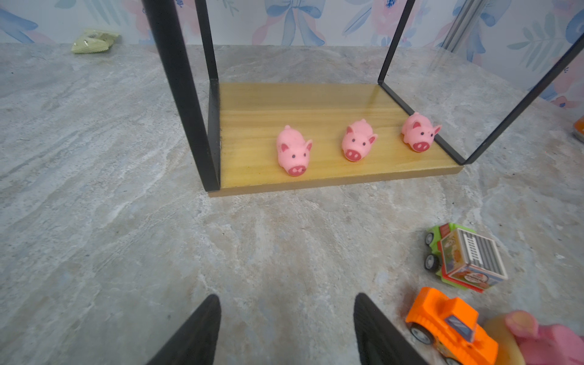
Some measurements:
[request] My fingers vs the orange car @ x=441, y=320: how far apart, left to right? I need it in m.
[reply] right: 0.10
[request] Tell me how far into the scene the orange car @ x=441, y=320 sits, measured from the camera. I need it in m. Number only.
[reply] 0.13
